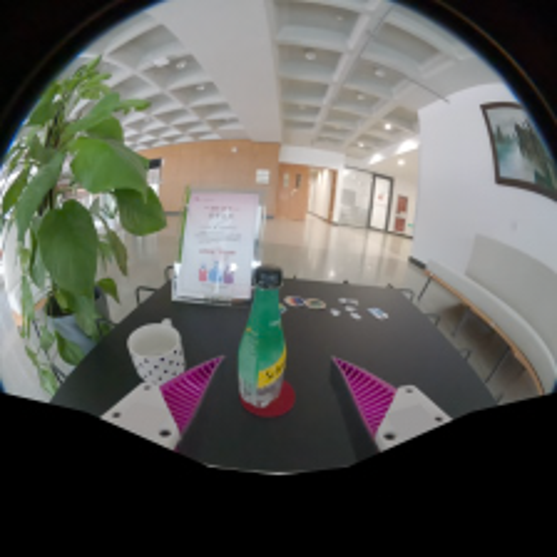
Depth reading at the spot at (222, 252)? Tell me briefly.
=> 0.57m from the camera.
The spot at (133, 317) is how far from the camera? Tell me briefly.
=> About 0.45m.
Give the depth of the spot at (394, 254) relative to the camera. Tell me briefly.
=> Roughly 3.99m from the viewpoint.
